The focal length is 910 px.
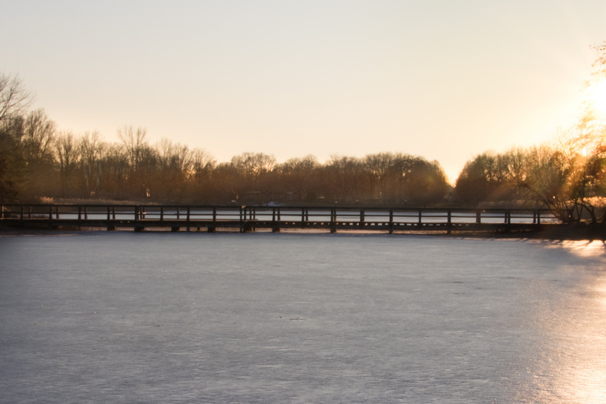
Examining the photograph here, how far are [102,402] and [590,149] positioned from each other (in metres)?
42.6

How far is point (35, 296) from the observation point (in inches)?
599

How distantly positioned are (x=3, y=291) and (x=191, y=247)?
15661 millimetres

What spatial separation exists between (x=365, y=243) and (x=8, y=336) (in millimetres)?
25556

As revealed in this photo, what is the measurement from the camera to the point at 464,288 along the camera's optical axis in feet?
56.4

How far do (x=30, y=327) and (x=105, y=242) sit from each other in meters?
23.9

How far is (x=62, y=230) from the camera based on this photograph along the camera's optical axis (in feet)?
151

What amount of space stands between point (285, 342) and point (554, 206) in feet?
123

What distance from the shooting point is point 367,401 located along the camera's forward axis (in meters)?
7.44

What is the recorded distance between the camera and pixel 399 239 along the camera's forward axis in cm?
3976

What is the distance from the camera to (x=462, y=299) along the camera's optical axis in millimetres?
15157

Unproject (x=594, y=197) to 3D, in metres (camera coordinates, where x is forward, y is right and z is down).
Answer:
(47.07, 15.08, -0.20)

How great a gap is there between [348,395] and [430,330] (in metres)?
4.07

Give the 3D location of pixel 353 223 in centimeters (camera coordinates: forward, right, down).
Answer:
(4914, 271, 117)

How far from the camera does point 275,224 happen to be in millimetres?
46674

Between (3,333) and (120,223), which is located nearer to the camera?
(3,333)

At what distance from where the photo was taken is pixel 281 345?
10267 millimetres

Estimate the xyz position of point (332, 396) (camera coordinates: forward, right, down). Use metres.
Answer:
(7.62, 0.25, 1.64)

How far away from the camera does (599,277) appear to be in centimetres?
2014
